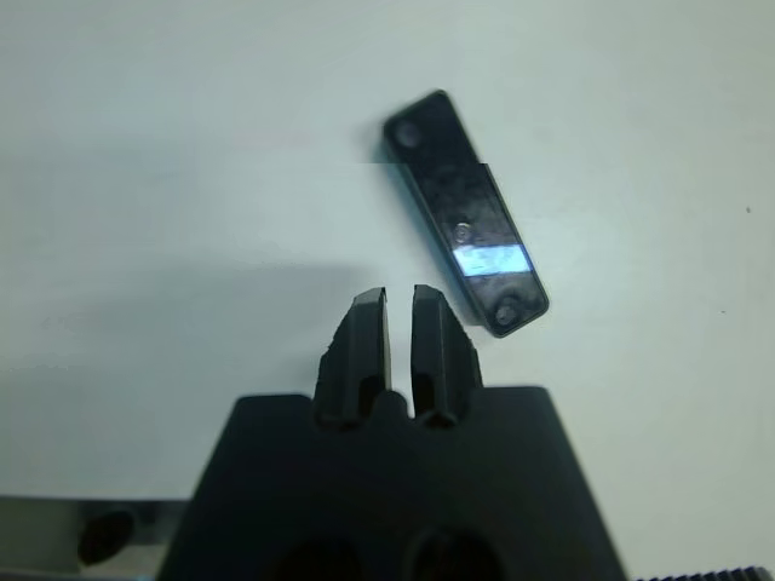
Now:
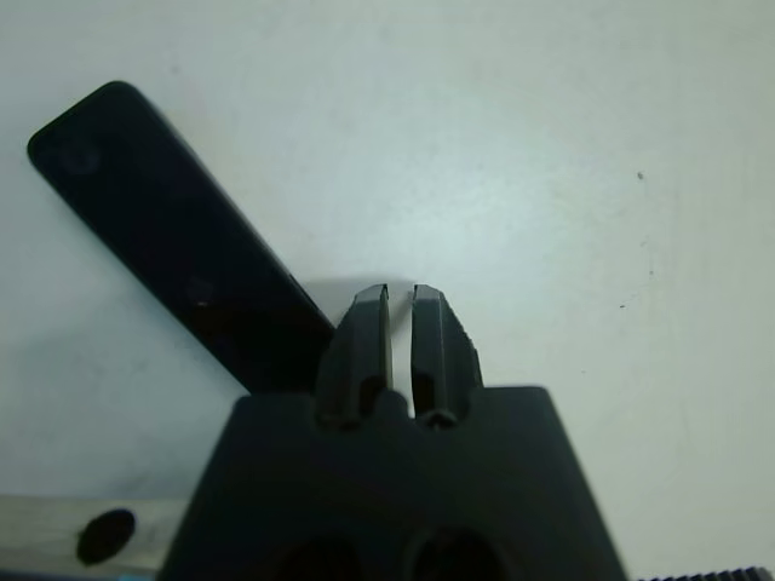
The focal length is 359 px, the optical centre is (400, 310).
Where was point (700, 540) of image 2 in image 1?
[755, 547]
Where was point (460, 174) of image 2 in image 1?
[615, 185]
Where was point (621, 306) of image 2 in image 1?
[718, 309]
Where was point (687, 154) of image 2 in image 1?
out of view
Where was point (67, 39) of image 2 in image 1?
[391, 60]
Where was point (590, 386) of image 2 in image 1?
[684, 373]
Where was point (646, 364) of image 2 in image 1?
[731, 363]
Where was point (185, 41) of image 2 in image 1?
[461, 75]
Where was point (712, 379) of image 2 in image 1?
out of view
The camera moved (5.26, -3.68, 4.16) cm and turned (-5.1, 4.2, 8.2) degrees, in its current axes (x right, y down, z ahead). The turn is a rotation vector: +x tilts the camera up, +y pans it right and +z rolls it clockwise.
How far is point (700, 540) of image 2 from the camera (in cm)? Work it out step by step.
In image 1: (755, 547)
Lens distortion: too large to triangulate
Depth ≈ 20.7 cm
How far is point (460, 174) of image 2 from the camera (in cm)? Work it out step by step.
In image 1: (615, 185)
Lens distortion: small
With the camera's turn undone = (615, 185) rotated by (5.1, -4.2, -8.2) degrees = (566, 126)
Parallax in x = 566 - 460 = 106 px
Pixels from centre = 566 - 400 = 166 px
Depth = (focal length · move right - pixels from centre · move ahead) / parallax = (359 · 5.26 - 166 · 4.16) / 106 = (1888.34 - 690.56) / 106 = 1197.78 / 106 = 11.3 cm
